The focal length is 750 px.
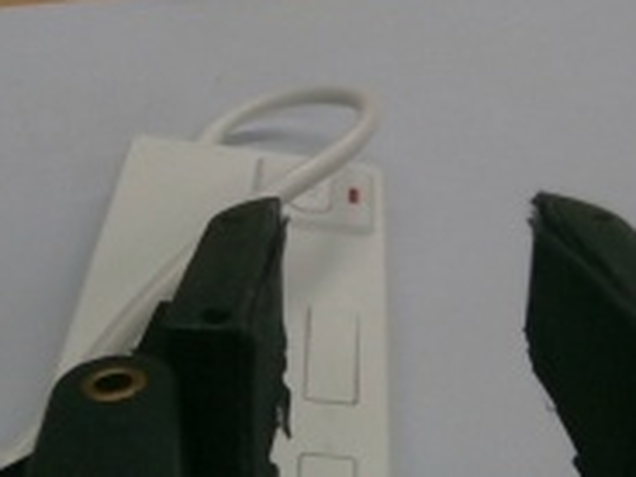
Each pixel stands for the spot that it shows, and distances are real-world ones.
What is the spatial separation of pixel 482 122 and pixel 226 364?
0.864 ft

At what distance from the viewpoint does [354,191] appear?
242 millimetres

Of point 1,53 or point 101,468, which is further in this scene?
point 1,53

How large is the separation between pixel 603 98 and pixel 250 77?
0.162 metres

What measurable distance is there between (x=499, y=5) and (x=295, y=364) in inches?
10.26

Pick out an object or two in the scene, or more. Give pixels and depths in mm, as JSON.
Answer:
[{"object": "red switch", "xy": [354, 195], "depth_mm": 241}]

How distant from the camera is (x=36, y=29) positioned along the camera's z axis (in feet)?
1.048

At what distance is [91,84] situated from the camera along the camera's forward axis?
30.1 centimetres

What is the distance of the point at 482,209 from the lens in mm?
285

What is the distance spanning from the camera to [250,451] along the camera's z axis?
0.258 feet

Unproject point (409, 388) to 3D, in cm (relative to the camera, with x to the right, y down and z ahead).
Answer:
(2.8, 4.5, 22.9)

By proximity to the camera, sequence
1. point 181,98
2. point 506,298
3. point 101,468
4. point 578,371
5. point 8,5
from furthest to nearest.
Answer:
point 8,5, point 181,98, point 506,298, point 578,371, point 101,468

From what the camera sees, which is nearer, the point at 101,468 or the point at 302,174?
the point at 101,468

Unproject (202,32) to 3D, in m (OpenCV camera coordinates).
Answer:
(-0.052, -0.092, 0.335)

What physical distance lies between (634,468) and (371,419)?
4.78 inches

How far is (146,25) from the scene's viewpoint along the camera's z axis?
333 mm

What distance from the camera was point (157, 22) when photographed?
33.5cm

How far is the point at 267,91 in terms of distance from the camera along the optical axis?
31.2 centimetres
